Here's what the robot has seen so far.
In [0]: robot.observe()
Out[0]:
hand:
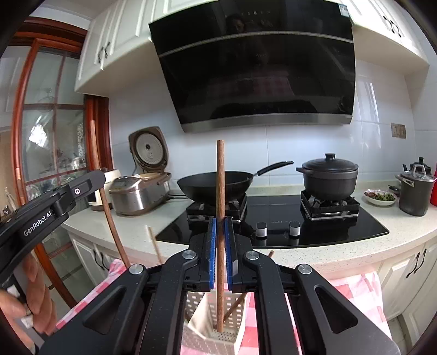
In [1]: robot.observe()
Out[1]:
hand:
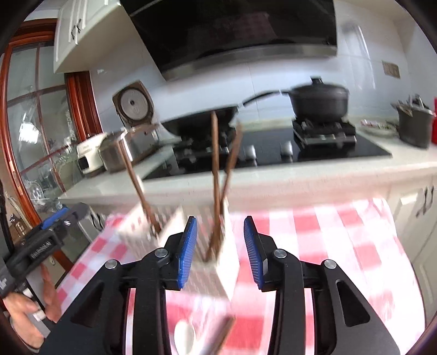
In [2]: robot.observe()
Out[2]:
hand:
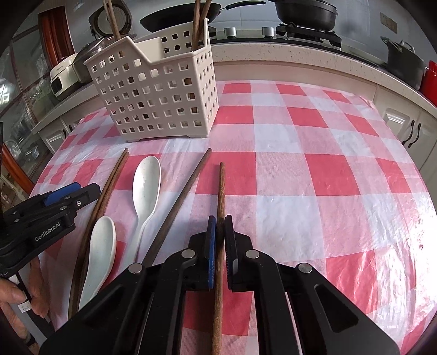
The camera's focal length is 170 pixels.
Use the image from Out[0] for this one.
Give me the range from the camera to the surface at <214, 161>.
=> 956 millimetres from the camera.
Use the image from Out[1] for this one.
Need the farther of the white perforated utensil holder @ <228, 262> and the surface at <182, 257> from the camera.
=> It would be the white perforated utensil holder @ <228, 262>.
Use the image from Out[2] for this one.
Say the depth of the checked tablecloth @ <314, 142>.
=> The depth is 181 millimetres.
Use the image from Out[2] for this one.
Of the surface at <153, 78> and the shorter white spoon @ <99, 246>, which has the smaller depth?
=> The shorter white spoon @ <99, 246> is closer.
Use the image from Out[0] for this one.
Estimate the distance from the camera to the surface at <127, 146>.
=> 1103 millimetres or so.
